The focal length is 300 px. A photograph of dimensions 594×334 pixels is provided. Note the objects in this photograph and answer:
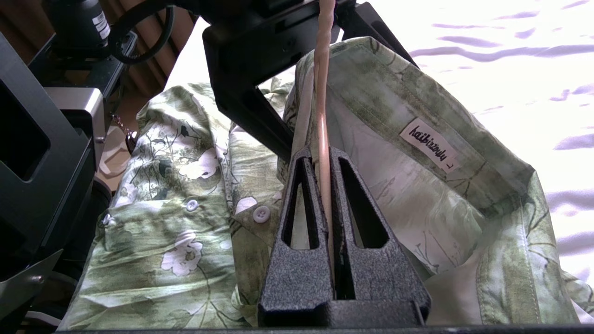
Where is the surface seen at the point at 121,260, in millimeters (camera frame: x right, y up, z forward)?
(-175, -92, 293)

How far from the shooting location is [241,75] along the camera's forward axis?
0.179 m

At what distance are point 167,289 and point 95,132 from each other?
32.5 centimetres

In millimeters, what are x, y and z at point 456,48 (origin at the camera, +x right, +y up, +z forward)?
(218, 166, 410)

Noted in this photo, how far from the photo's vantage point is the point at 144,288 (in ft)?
0.896

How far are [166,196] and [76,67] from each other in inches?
15.86

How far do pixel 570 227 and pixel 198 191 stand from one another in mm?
341

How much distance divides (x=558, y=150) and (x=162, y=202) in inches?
15.95

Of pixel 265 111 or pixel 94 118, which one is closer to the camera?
pixel 265 111

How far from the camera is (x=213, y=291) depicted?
25.9cm

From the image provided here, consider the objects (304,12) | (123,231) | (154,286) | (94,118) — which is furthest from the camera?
(94,118)

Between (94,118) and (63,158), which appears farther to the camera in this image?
(94,118)

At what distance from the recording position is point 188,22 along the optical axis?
4.176ft

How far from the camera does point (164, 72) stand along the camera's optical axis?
140.1cm

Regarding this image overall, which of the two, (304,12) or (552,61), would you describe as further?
(552,61)

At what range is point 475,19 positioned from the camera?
45.0 centimetres

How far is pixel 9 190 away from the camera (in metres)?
0.305

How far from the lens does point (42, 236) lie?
1.145 feet

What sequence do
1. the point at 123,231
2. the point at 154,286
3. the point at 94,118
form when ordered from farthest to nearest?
the point at 94,118
the point at 123,231
the point at 154,286

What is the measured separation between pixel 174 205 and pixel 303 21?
0.232 metres

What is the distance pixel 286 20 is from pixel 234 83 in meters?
0.048

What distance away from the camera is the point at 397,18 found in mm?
507

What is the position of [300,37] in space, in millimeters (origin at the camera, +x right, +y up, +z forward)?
(1, 82, 188)
